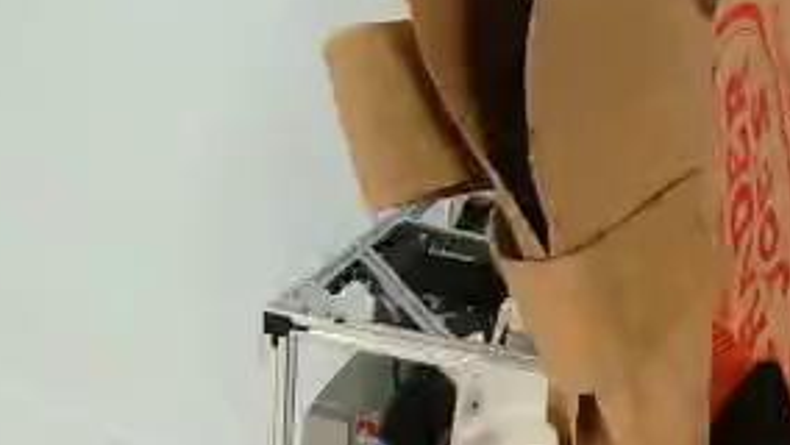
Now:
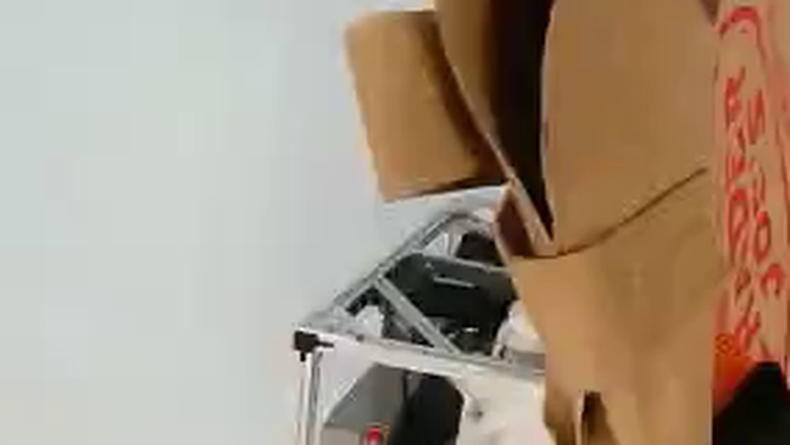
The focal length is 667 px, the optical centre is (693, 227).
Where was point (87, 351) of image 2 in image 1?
[61, 267]
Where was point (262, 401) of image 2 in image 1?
[247, 339]
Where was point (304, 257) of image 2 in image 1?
[304, 190]
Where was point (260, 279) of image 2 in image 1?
[254, 209]
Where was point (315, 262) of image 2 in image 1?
[316, 197]
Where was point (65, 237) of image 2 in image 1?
[44, 141]
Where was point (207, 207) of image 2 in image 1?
[202, 124]
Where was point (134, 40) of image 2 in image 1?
out of view
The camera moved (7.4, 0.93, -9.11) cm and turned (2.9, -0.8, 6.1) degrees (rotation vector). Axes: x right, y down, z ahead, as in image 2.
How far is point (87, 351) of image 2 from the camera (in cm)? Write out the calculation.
Match in image 1: (61, 267)
Lens distortion: too large to triangulate
Depth by eye ~ 127.8 cm
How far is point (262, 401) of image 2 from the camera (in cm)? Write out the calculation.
Match in image 1: (247, 339)
Lens distortion: small
Without the rotation = (247, 339) rotated by (-2.9, 0.8, -6.1) degrees = (271, 419)
Shift in y = 419 - 401 = 18 px
Pixels from centre = 419 - 227 = 192 px
Depth = (focal length * move down - pixels from centre * move ahead) / shift = (667 * 0.93 - 192 * (-9.11)) / 18 = (620.31 - (-1749.12)) / 18 = 2369.43 / 18 = 131.6 cm
